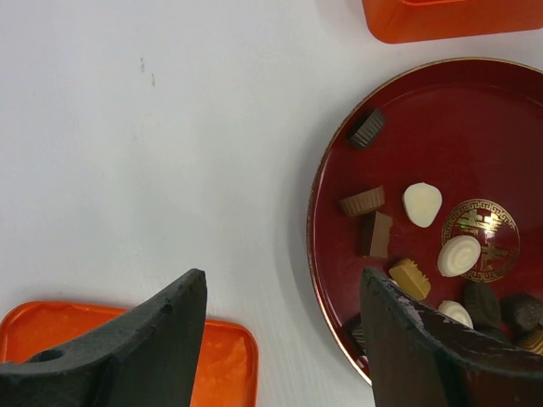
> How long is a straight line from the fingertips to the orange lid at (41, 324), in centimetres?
around 23.4 centimetres
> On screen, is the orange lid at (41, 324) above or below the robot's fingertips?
below
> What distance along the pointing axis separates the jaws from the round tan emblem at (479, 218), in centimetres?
around 13.5 centimetres
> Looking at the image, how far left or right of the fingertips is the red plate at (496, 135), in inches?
right: 7.3 inches
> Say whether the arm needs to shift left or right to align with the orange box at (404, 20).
right
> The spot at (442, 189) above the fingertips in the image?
yes
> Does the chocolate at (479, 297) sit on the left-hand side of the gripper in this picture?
no
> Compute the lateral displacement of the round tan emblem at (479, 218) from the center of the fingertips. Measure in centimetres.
right: 16.4 centimetres
